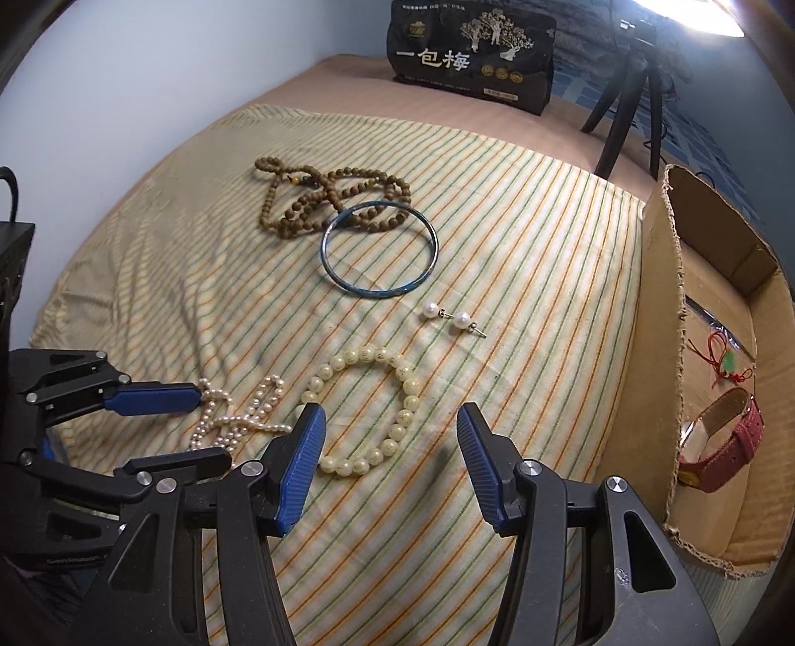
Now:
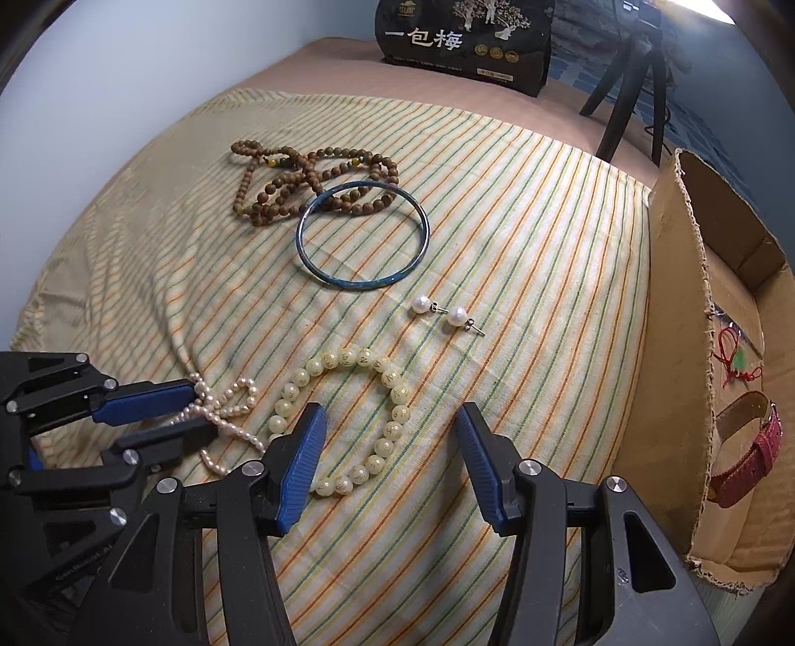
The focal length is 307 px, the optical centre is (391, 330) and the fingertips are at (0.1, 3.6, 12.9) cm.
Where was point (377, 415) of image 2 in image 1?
[391, 405]
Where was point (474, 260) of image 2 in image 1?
[478, 272]
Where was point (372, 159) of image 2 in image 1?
[387, 179]
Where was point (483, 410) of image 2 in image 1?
[486, 403]
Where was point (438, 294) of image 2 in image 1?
[446, 302]
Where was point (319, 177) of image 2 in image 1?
[339, 195]
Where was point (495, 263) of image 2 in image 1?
[496, 275]
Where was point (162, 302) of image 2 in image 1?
[193, 305]
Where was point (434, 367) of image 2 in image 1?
[442, 363]
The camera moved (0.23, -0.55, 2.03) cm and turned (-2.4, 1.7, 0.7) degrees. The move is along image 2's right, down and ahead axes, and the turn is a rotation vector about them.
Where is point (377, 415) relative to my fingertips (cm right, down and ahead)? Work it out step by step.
Match in image 1: (391, 405)
Lens distortion: small
Corrected for the turn = (391, 405) rotated by (2.4, -1.7, -0.7) degrees = (383, 392)
Disparity in y = 392 - 415 = -23 px
Pixels from centre = 392 - 330 = 62 px
Depth = (focal length × move down - pixels from centre × move ahead) / disparity = (307 × (-0.55) - 62 × 2.03) / (-23) = (-168.85 - 125.86) / (-23) = -294.71 / (-23) = 12.8 cm
Right of the camera ≈ -0.6 cm
Down from the camera ≈ 3.7 cm
From the fingertips = (right, down, depth) - fingertips = (-0.6, 3.7, 12.8) - (0.1, 3.6, 12.9) = (-0.7, 0.1, -0.1) cm
Between the fingers? yes
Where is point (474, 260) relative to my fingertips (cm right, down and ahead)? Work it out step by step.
Match in image 1: (478, 272)
Lens distortion: small
Corrected for the turn = (478, 272) rotated by (2.4, -1.7, -0.7) degrees = (468, 258)
Disparity in x = 468 - 474 = -6 px, too small to triangulate
Depth ≈ 14.8 cm
Right of the camera ≈ 4.2 cm
Down from the camera ≈ -3.5 cm
From the fingertips = (right, down, depth) - fingertips = (4.2, -3.5, 14.8) - (0.1, 3.6, 12.9) = (4.1, -7.1, 1.9) cm
Between the fingers? no
